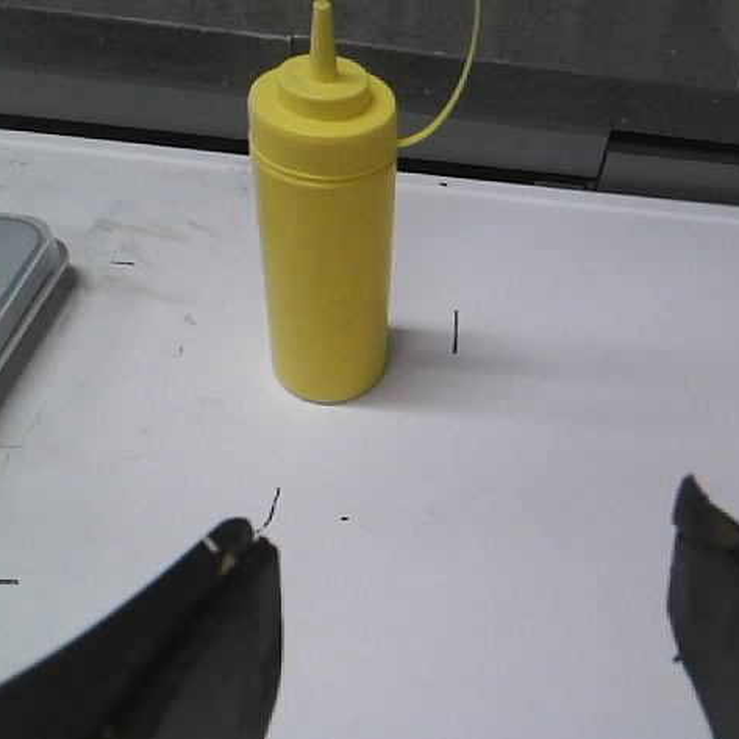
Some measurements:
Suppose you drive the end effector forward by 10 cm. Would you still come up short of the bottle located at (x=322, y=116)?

yes

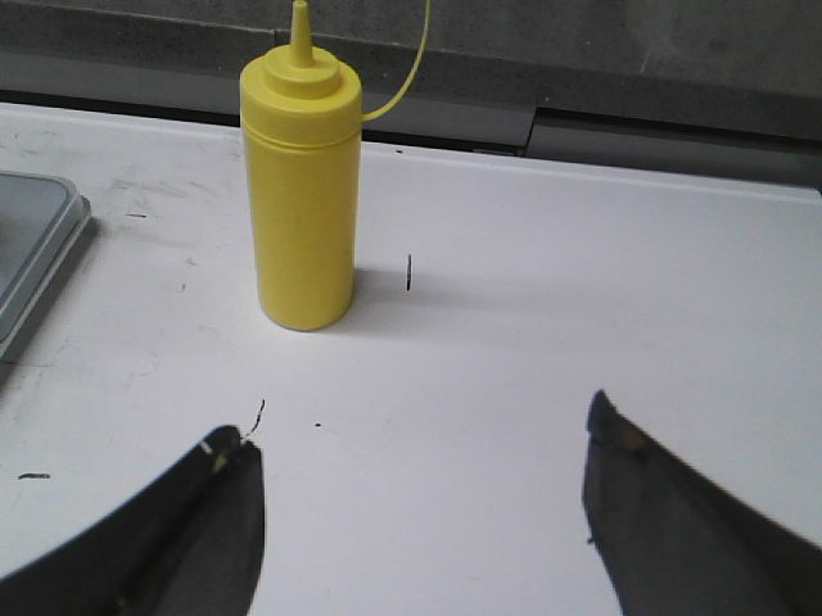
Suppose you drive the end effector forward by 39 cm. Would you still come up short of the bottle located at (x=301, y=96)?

no

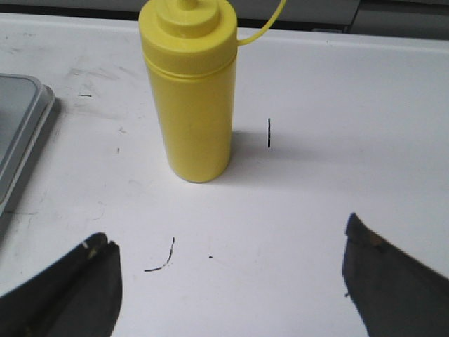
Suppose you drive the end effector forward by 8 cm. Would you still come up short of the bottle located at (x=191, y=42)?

yes

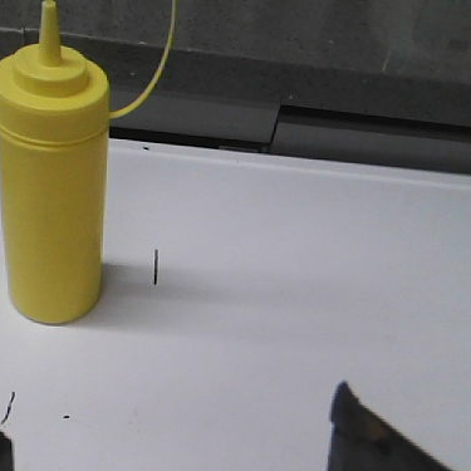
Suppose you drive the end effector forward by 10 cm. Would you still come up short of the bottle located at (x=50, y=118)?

yes

